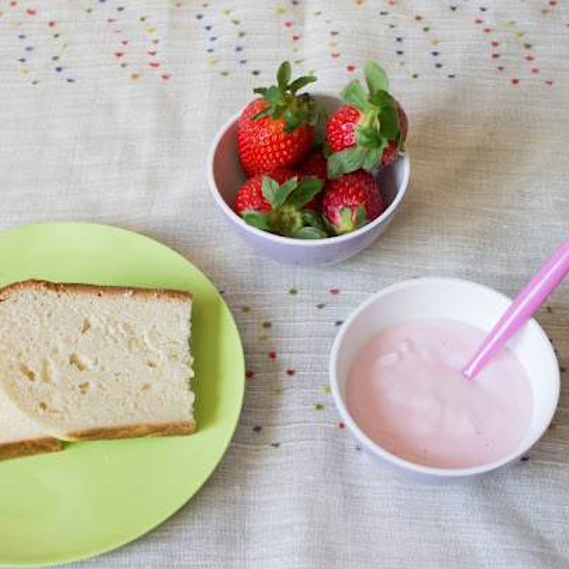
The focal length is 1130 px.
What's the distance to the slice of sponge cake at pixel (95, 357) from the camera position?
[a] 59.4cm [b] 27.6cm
[a]
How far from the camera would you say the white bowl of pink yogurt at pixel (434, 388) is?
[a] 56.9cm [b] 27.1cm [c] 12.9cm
[a]
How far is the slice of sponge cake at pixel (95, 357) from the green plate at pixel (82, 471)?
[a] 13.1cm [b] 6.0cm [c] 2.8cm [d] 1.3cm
[b]
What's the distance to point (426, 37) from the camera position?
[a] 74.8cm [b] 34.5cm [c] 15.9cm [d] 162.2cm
[a]
